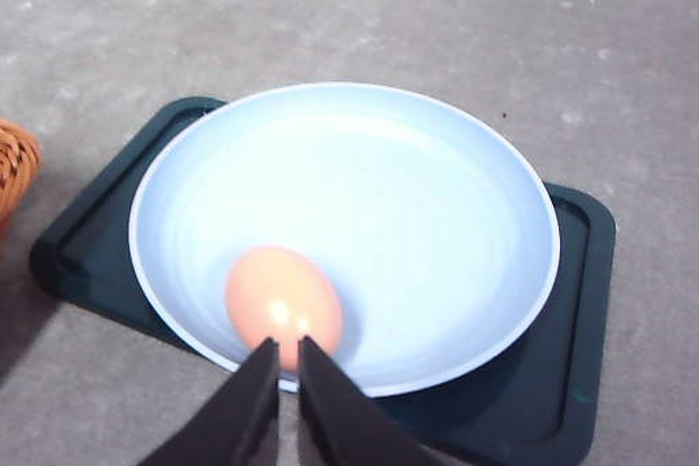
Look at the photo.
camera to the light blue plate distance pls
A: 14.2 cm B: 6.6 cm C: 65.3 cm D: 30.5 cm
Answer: D
